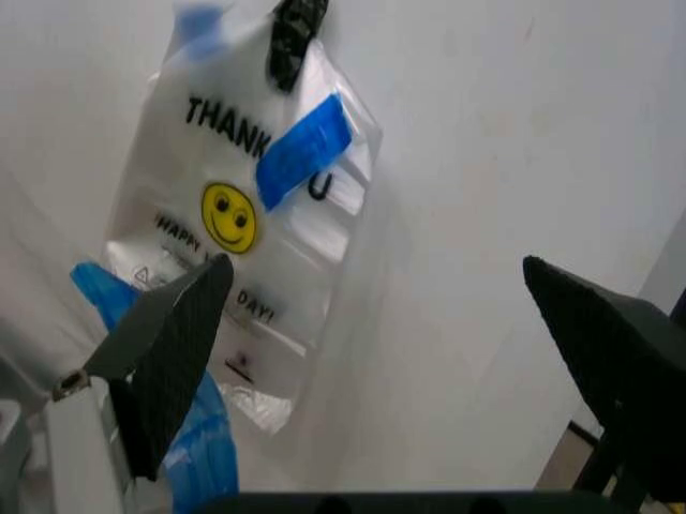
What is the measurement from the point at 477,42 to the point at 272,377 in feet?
1.336

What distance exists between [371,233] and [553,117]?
25.2 cm

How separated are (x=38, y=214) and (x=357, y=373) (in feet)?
1.695

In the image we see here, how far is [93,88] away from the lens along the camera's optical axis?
0.500 m

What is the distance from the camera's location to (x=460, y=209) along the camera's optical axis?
45.6 cm

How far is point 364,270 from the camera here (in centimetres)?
47.7

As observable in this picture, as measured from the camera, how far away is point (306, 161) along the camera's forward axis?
413 mm

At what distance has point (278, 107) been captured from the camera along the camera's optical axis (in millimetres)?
463

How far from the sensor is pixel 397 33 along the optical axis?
0.444 metres

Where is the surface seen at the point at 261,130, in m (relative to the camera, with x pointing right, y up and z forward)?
(-0.105, 0.130, 0.467)

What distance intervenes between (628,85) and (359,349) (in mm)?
417

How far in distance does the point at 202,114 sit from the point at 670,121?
1.906 ft

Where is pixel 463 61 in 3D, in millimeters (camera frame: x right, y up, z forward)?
(156, 188, 438)

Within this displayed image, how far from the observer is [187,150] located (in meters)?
0.473

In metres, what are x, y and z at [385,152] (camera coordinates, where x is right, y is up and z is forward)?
(0.060, 0.106, 0.460)

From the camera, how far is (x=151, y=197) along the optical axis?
48.0 cm

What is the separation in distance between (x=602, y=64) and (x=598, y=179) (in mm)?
103

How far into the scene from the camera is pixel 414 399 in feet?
1.597
